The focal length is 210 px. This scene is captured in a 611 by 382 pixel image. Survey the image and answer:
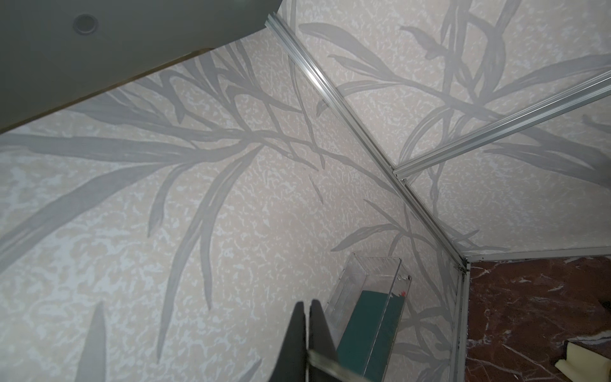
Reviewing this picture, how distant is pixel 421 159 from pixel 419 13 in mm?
325

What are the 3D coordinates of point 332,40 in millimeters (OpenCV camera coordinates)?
(73, -362, 553)

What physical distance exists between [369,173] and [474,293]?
1.500 ft

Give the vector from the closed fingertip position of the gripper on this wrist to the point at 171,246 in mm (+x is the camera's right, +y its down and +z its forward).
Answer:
(-206, 32, 239)

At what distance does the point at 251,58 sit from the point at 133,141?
328mm

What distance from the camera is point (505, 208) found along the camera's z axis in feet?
1.942

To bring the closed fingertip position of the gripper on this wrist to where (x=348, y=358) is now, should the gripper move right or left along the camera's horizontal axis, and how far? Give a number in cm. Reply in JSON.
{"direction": "right", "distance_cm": 8.3}

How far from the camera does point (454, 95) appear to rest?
49.7 cm

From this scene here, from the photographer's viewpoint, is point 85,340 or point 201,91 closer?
point 85,340

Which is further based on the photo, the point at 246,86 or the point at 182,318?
the point at 246,86

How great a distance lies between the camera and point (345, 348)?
1.379 ft

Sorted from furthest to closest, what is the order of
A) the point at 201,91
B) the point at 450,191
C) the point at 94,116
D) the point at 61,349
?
the point at 450,191, the point at 201,91, the point at 94,116, the point at 61,349

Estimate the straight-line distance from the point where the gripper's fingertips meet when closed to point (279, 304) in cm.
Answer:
34.2

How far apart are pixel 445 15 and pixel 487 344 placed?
72.2cm

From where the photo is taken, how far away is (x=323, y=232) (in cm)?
50.2

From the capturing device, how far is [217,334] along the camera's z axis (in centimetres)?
33.7

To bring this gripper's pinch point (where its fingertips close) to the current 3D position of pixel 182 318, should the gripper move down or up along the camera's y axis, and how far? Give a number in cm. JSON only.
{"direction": "down", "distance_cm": 12.8}

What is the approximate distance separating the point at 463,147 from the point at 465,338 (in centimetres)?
48.1

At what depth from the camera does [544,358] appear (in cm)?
45.6

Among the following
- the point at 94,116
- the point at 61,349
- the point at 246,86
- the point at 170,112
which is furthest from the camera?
the point at 246,86

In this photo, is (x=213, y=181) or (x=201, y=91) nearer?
(x=213, y=181)

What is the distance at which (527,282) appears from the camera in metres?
0.565

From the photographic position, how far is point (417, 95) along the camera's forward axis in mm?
535

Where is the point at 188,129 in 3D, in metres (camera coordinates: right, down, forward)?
(-0.213, -0.105, 0.395)

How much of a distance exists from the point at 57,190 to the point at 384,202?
68.5 cm

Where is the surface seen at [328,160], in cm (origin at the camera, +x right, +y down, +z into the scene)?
(6.7, -7.4, 57.7)

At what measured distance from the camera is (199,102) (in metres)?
0.420
